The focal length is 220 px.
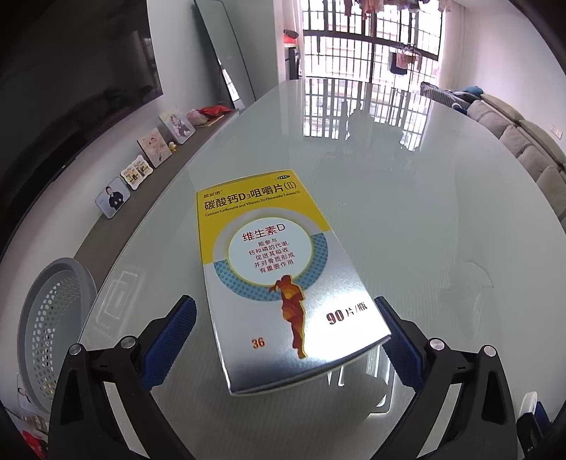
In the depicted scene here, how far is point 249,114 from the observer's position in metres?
0.40

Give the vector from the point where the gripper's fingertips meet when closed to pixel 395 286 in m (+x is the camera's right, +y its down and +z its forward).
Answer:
(0.089, 0.005, 0.022)

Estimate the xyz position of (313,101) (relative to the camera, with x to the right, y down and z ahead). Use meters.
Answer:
(0.075, -0.334, 0.457)

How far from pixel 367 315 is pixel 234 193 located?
10.6 cm

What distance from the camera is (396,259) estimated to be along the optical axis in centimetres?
16.8

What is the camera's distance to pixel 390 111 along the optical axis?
1.405ft

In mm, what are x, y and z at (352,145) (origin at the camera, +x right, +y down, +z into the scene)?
(106, -138, 296)

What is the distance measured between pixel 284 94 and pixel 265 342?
615 millimetres

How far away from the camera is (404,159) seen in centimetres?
27.4

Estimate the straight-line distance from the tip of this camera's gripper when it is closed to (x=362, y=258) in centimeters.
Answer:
7.9

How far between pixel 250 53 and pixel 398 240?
82.45 inches

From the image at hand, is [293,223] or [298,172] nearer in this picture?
[293,223]

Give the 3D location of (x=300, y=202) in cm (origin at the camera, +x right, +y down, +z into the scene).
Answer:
(1.0, -2.1, 12.9)

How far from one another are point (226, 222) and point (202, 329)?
8.1 cm

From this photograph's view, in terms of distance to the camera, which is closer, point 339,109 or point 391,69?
point 339,109

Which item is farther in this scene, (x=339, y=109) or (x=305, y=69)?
(x=305, y=69)

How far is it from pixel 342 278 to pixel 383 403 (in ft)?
0.32

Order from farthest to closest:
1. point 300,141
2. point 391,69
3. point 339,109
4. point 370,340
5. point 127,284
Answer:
1. point 391,69
2. point 339,109
3. point 300,141
4. point 127,284
5. point 370,340

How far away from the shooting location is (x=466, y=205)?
0.691 feet

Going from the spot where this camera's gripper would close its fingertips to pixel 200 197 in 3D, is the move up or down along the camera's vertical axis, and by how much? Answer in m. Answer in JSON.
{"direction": "up", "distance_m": 0.061}

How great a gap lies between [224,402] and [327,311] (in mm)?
94

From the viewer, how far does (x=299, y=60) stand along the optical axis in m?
2.25

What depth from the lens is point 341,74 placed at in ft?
8.98

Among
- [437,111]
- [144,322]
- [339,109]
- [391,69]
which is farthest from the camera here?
[391,69]

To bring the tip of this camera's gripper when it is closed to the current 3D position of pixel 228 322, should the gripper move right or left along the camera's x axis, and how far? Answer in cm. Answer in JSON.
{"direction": "left", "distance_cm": 2.2}

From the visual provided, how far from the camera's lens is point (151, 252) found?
0.602 ft

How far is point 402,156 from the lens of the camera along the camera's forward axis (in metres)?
0.28
